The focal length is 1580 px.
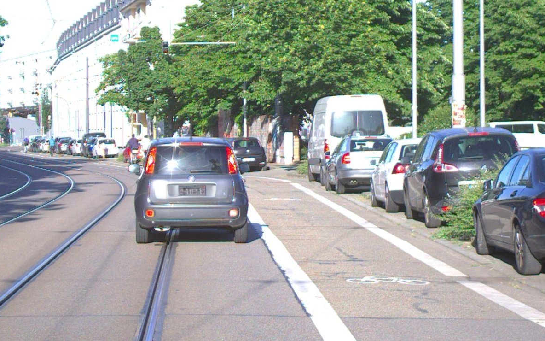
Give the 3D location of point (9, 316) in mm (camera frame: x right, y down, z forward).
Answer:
(-2301, 1268, 13754)

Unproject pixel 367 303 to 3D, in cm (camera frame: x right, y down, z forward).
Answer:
(91, 127, 1521)

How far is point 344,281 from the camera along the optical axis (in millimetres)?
17574

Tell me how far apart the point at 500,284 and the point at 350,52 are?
37.5 metres

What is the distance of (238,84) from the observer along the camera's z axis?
7609 centimetres

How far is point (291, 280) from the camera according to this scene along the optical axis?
17.4m

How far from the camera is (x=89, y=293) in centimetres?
1575

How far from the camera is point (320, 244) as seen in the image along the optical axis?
75.9 ft

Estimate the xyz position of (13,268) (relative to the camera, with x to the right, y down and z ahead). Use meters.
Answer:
(-3.08, 1.16, 18.68)

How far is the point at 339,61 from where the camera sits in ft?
172

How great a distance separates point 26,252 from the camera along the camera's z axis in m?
21.2

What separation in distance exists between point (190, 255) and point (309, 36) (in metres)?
33.9

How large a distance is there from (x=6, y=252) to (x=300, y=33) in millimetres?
34872

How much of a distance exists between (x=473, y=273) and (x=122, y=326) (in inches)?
285

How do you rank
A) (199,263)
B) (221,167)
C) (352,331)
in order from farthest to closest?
(221,167)
(199,263)
(352,331)

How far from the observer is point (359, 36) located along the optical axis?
5350cm

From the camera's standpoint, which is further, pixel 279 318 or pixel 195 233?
pixel 195 233

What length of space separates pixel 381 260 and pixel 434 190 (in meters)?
6.42

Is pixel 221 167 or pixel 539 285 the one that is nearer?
pixel 539 285

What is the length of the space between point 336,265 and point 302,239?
14.5ft

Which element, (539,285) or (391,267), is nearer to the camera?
(539,285)

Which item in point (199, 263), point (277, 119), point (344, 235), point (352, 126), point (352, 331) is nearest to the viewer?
point (352, 331)

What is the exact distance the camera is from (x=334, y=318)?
13.8 m
